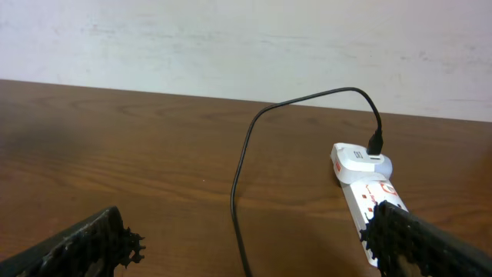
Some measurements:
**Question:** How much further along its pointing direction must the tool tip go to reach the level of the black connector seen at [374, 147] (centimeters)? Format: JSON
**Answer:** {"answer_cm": 22.6}

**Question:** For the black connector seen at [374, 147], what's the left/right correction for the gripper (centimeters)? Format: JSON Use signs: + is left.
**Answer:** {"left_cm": -17.4}

